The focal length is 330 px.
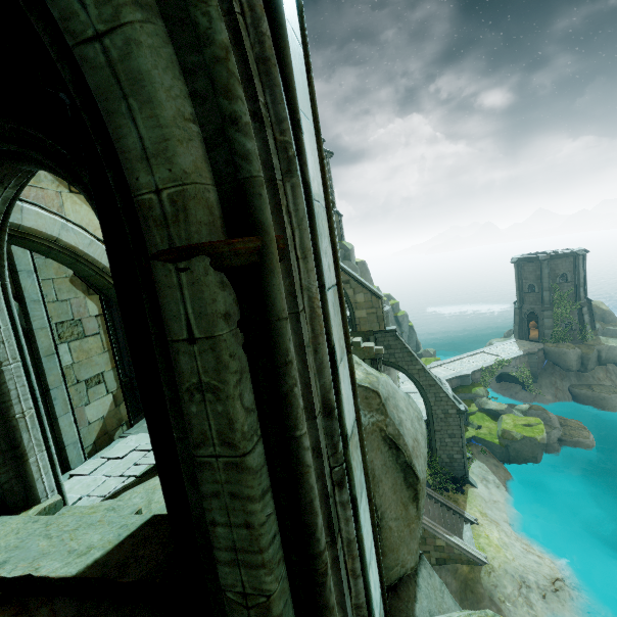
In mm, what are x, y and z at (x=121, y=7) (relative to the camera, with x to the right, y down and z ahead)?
(-605, -971, 1054)

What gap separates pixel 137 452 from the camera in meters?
10.2

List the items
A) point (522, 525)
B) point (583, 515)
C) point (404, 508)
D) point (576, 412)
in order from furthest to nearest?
point (576, 412)
point (583, 515)
point (522, 525)
point (404, 508)

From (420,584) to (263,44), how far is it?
14.4ft

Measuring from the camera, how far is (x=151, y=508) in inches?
187

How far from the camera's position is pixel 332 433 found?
1.79m

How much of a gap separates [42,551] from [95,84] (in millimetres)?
4934

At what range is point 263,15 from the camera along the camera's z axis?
135 centimetres

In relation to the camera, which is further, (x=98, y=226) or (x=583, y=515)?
(x=583, y=515)

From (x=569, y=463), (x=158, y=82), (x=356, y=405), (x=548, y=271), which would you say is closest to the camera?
(x=158, y=82)

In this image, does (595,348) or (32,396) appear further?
(595,348)

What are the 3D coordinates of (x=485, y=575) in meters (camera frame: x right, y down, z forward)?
(8.96, 13.50, 16.52)

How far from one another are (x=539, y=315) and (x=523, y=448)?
18283mm

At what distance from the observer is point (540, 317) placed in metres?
36.3

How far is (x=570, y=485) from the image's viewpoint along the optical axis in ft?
79.1

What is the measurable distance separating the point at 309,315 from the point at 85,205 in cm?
706

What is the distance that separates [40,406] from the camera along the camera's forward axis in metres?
5.18

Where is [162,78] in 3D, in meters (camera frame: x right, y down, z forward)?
(-0.52, -0.83, 1.17)

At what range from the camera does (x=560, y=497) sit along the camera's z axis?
910 inches

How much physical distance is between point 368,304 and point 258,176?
69.5 ft

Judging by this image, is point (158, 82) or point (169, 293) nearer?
point (158, 82)

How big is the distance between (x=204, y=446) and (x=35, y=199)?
6.57 metres

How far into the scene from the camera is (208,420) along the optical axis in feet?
4.80
